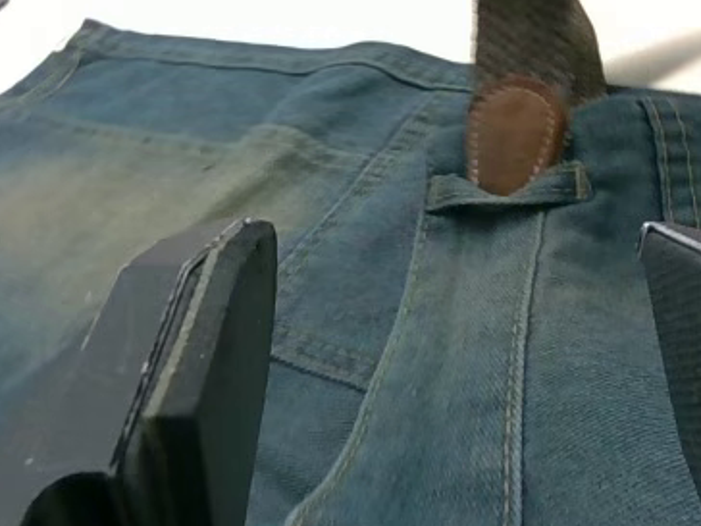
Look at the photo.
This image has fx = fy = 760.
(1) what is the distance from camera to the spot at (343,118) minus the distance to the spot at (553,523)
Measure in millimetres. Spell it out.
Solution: One hundred forty-eight millimetres.
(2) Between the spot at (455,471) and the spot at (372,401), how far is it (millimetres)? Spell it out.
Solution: Thirty-five millimetres.
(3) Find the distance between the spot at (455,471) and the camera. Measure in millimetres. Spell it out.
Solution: One hundred seventy millimetres.
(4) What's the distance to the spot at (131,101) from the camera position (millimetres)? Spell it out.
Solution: Three hundred fifty-three millimetres.
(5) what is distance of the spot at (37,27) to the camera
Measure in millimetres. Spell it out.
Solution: Four hundred fifty-eight millimetres.
